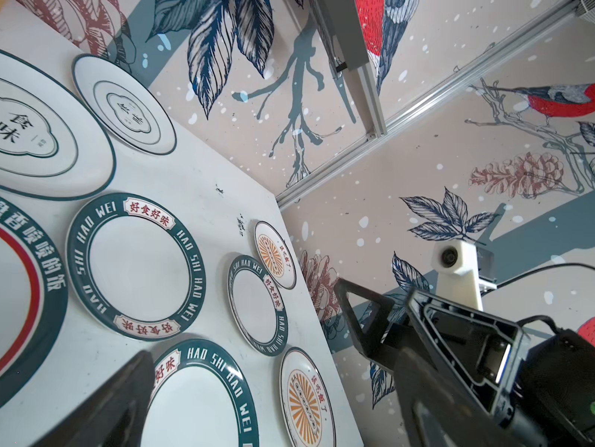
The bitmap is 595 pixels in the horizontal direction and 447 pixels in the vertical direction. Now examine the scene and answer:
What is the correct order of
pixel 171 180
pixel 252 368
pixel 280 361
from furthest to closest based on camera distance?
pixel 280 361, pixel 171 180, pixel 252 368

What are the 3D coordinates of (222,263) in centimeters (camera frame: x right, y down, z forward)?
(-14.0, 6.9, 45.6)

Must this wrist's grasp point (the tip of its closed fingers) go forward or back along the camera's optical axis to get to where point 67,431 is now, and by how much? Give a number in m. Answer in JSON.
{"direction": "back", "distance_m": 0.038}

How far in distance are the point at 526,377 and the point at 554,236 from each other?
1.714ft

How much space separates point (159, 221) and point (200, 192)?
0.156 metres

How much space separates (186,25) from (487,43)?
807 mm

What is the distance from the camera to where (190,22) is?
0.435 meters

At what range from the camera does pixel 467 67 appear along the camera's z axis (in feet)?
2.557

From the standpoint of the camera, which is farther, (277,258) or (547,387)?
(277,258)

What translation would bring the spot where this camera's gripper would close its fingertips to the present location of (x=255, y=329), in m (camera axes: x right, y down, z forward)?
(-0.066, 0.125, 0.346)

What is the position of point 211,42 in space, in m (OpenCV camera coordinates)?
(-0.172, -0.334, 0.473)

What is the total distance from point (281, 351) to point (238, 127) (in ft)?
1.688

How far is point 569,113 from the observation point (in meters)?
0.658

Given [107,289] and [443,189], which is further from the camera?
[443,189]

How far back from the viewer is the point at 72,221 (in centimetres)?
24.9

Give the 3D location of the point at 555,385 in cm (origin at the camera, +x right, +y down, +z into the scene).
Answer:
(20.7, 12.3, 22.9)

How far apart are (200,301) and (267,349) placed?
15.7cm

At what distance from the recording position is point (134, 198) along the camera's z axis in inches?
12.52

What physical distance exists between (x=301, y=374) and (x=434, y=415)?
0.480 meters

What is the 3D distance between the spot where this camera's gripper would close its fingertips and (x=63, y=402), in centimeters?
21.6

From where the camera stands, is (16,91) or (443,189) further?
(443,189)

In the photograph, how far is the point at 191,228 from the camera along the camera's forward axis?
0.420m

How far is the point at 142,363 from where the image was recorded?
84 mm

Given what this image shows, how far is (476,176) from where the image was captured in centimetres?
70.8

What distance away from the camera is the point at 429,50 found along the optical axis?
0.691m

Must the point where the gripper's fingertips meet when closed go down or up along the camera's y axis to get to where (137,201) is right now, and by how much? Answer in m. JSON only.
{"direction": "up", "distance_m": 0.077}

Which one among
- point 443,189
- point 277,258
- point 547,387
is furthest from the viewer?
point 443,189
